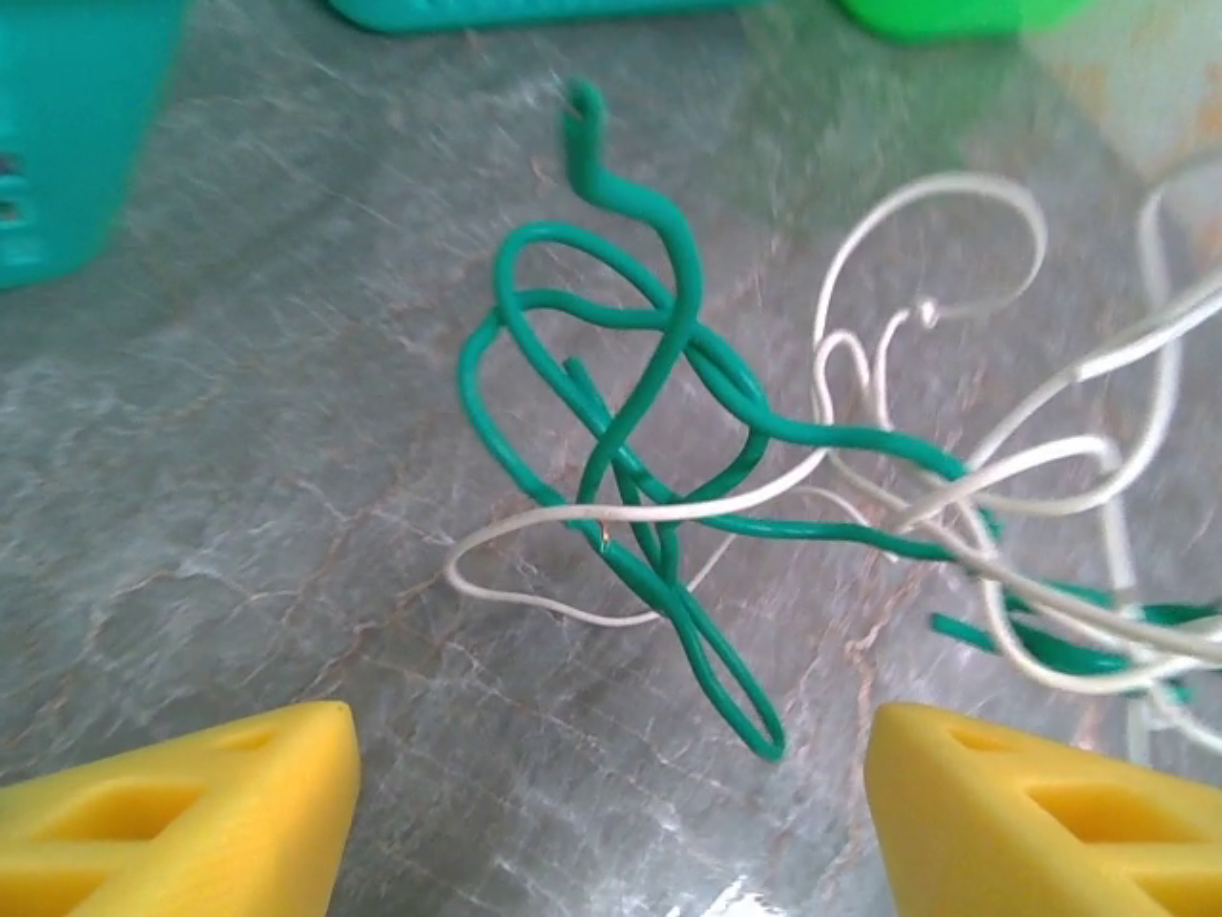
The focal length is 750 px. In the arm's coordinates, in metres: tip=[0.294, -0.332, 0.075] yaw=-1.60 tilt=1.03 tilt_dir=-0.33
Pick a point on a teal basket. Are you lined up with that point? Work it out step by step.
Teal basket: pixel (83, 62)
Going straight down, the gripper lands at: (473, 785)
Gap right in the picture: about -0.079 m
Gap up in the picture: about 0.078 m
Picture right, in the arm's axes = (cos(yaw), sin(yaw)) = (cos(-1.60), sin(-1.60)) = (-0.029, -1.000)
Picture up, in the arm's axes = (-sin(yaw), cos(yaw)) = (1.000, -0.029)
Move = gap right * picture right + gap up * picture up = -0.079 * (-0.029, -1.000) + 0.078 * (1.000, -0.029) = (0.080, 0.077) m
Goal = tip + move = (0.294, -0.332) + (0.080, 0.077) = (0.374, -0.255) m
Distance to move = sqrt(0.080^2 + 0.077^2) = 0.111 m
Lined up (within 0.02 m)? 0.111 >= 0.02, so no
